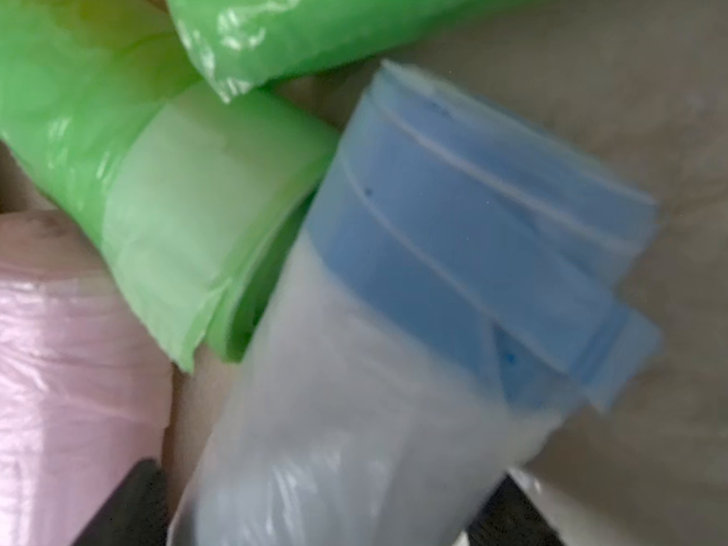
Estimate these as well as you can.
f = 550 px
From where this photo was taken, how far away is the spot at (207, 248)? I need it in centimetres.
8.8 centimetres.
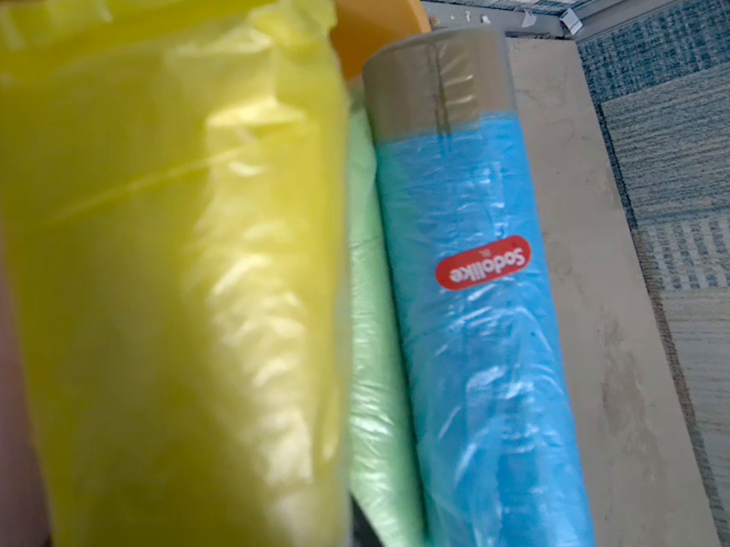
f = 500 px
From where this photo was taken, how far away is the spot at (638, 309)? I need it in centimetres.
55.2 centimetres.
